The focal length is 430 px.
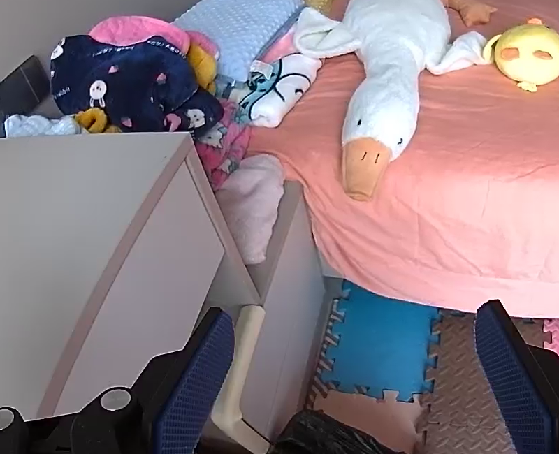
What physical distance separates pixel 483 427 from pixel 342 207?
580mm

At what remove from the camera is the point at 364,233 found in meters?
0.855

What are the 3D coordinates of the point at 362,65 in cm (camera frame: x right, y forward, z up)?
(19.4, 98.2, 39.4)

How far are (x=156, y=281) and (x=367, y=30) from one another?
2.564ft

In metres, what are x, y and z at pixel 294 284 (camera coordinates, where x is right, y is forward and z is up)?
(0.028, 0.832, -0.112)

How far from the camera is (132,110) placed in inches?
24.89

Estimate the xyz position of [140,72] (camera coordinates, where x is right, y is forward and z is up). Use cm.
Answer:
(-23.1, 63.5, 24.1)

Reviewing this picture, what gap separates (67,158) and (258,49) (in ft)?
1.902

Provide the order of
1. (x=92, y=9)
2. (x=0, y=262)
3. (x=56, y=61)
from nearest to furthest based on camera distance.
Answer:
(x=0, y=262) → (x=56, y=61) → (x=92, y=9)

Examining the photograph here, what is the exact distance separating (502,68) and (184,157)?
0.817 metres

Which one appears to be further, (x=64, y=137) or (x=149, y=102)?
(x=149, y=102)

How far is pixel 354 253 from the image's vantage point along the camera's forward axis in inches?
35.80

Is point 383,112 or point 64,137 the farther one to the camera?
point 383,112

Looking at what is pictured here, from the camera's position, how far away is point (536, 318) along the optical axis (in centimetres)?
92.6

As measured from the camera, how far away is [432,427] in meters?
0.835

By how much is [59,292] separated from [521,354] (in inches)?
13.42

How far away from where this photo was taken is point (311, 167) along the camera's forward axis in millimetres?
809

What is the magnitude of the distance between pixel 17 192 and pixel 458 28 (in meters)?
1.134

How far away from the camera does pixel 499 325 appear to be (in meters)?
0.094

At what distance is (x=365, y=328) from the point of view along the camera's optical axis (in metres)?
1.055

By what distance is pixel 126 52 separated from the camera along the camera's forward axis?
660mm

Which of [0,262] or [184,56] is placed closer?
[0,262]

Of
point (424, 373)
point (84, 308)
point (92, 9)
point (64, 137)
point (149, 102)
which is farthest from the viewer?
point (424, 373)
